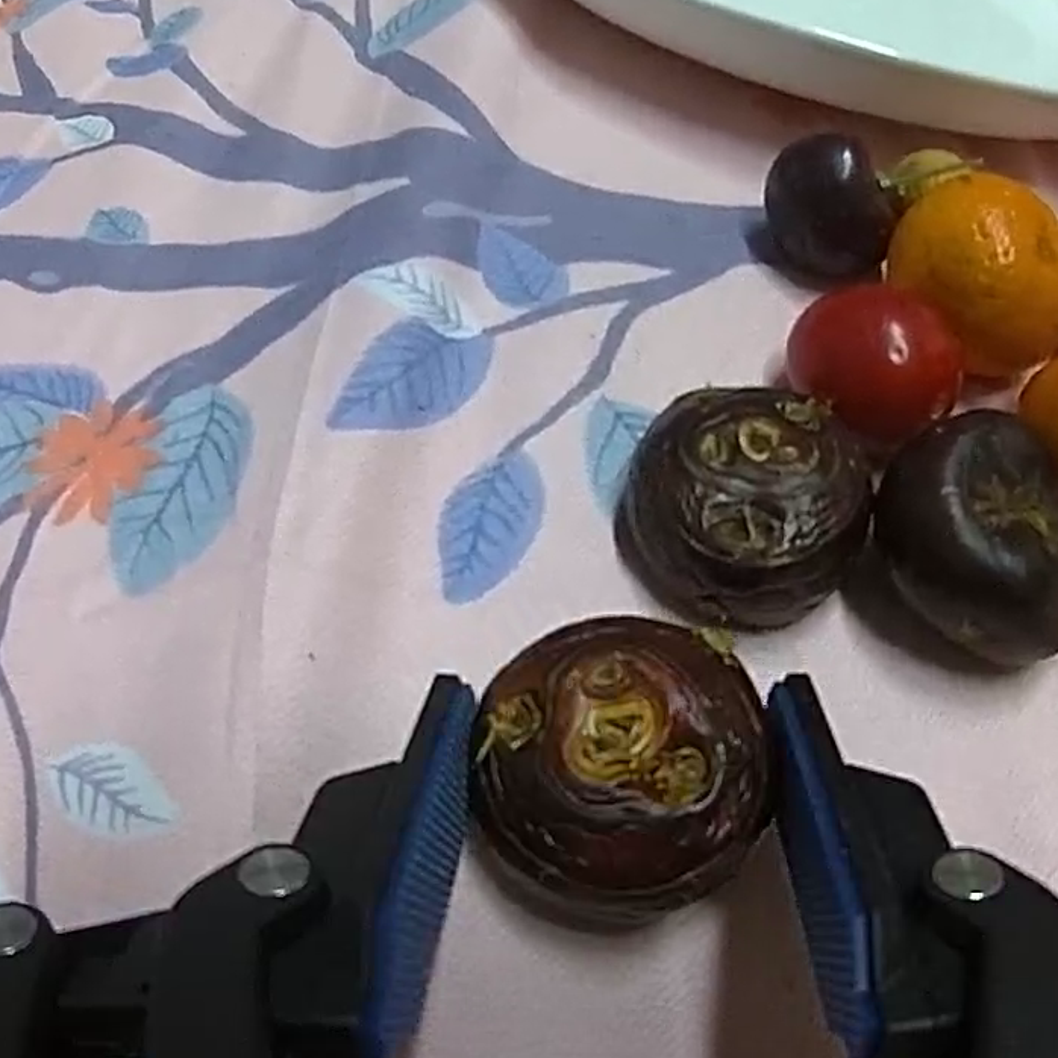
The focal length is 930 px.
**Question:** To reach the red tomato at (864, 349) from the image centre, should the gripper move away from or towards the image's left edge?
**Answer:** Away from.

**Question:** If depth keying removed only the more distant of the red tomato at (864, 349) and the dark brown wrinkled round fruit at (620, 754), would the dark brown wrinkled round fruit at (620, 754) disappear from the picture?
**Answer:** No.

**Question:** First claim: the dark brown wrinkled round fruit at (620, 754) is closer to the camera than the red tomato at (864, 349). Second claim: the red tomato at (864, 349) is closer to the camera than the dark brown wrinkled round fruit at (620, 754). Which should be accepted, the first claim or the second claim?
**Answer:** The first claim.

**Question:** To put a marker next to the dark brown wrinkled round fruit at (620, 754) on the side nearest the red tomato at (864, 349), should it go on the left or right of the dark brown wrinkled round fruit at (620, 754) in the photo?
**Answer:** Right.

